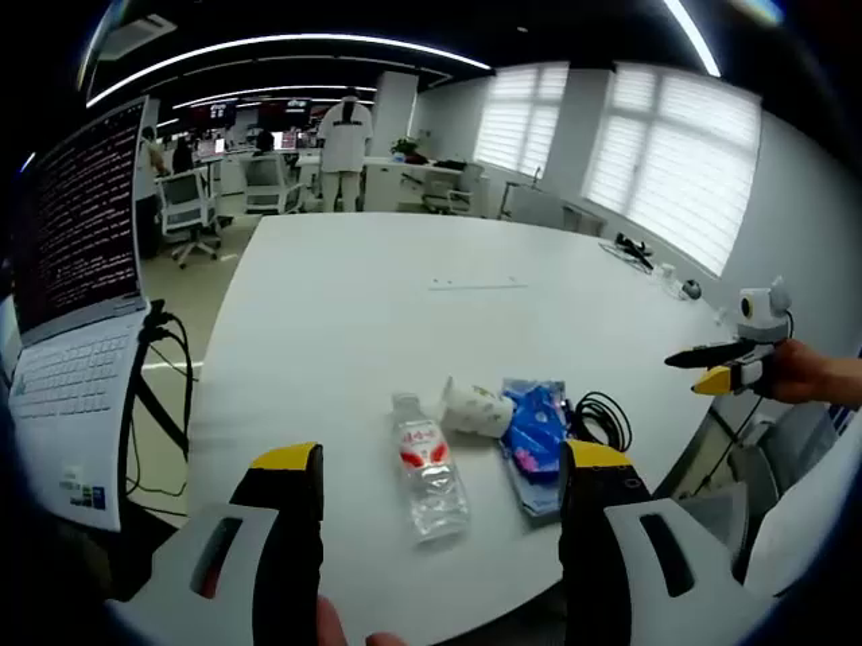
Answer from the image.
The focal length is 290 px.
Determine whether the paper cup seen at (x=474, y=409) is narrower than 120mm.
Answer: Yes
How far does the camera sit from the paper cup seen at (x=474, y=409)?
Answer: Around 306mm
